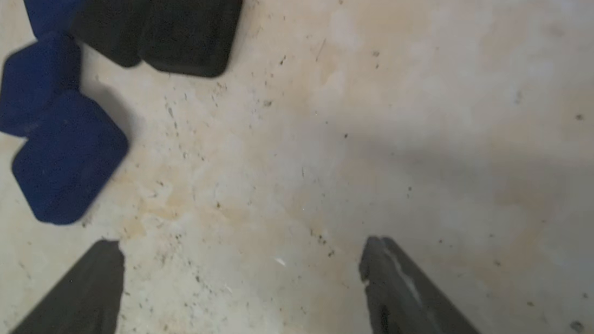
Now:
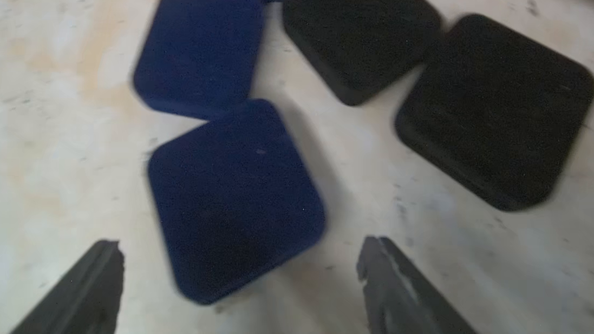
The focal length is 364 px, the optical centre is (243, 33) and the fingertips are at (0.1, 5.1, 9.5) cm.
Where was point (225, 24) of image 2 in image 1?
[40, 60]
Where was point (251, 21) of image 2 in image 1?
[54, 50]
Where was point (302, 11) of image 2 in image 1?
[81, 27]
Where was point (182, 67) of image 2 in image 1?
[21, 100]
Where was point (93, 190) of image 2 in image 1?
[4, 205]
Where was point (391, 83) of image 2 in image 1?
[141, 41]
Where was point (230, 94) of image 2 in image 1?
[49, 99]
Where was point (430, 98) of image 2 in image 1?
[153, 38]
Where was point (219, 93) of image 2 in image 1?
[42, 103]
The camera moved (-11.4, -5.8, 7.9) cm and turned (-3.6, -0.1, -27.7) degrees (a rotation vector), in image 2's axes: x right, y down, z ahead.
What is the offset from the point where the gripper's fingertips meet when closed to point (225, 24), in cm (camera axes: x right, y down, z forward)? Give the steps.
Same point in image 1: (40, 60)
Lens distortion: small
Without the rotation = (40, 60) rotated by (3.6, 0.1, 27.7) degrees = (56, -60)
Shift in x = 56 - 225 = -169 px
Pixels from centre = 56 - 243 = -187 px
Depth = (focal length · move right - pixels from centre · move ahead) / shift = (364 · (-11.4) - (-187) · 7.9) / (-169) = (-4149.6 - (-1477.3)) / (-169) = -2672.3 / (-169) = 15.8 cm
Right of the camera = (x - centre x) · depth / focal length = (225 - 243) · 15.8 / 364 = -0.8 cm
Down from the camera = (y - centre y) · depth / focal length = (24 - 33) · 15.8 / 364 = -0.4 cm
From the fingertips = (right, down, depth) - fingertips = (-0.8, -0.4, 15.8) - (0.1, 5.1, 9.5) = (-0.9, -5.5, 6.3) cm
Between the fingers? no
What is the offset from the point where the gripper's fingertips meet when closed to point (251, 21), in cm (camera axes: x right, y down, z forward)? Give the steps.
Same point in image 1: (54, 50)
Lens distortion: small
Without the rotation = (54, 50) rotated by (3.6, 0.1, 27.7) degrees = (73, -62)
Shift in x = 73 - 251 = -178 px
Pixels from centre = 73 - 243 = -170 px
Depth = (focal length · move right - pixels from centre · move ahead) / shift = (364 · (-11.4) - (-170) · 7.9) / (-178) = (-4149.6 - (-1343)) / (-178) = -2806.6 / (-178) = 15.8 cm
Right of the camera = (x - centre x) · depth / focal length = (251 - 243) · 15.8 / 364 = 0.3 cm
Down from the camera = (y - centre y) · depth / focal length = (21 - 33) · 15.8 / 364 = -0.5 cm
From the fingertips = (right, down, depth) - fingertips = (0.3, -0.5, 15.8) - (0.1, 5.1, 9.5) = (0.2, -5.6, 6.3) cm
Between the fingers? no
